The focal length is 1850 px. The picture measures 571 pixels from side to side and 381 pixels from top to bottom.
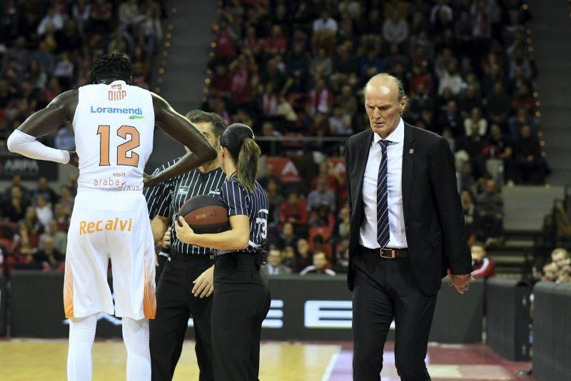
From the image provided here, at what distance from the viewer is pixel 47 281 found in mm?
25031

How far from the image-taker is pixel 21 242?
98.1ft

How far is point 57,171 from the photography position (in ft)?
114

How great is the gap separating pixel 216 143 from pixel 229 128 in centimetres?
114

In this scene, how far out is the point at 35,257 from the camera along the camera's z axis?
2841 cm

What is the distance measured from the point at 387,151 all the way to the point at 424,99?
2491 cm

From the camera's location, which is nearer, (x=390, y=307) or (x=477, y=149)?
(x=390, y=307)

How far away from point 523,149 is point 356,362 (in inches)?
975

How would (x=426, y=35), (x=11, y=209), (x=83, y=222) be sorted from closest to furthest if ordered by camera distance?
(x=83, y=222) < (x=11, y=209) < (x=426, y=35)

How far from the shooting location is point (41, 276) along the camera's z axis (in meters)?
25.1

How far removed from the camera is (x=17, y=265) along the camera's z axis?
2672cm

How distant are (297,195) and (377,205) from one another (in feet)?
68.4

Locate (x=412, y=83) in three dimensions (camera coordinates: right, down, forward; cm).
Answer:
(250, -211, 3662)

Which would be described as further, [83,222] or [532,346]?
[532,346]

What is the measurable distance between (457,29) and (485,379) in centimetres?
2187

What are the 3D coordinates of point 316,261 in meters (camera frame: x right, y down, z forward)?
(0.44, 1.00, 26.03)

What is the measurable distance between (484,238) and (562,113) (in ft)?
28.3

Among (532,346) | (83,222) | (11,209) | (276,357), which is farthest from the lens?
(11,209)

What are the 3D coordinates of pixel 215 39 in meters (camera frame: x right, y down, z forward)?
(-1.56, -3.34, 41.03)

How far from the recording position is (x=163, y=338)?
436 inches

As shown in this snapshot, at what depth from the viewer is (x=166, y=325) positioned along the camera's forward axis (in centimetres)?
1111

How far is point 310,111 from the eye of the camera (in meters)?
36.2

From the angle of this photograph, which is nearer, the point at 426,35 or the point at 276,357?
the point at 276,357
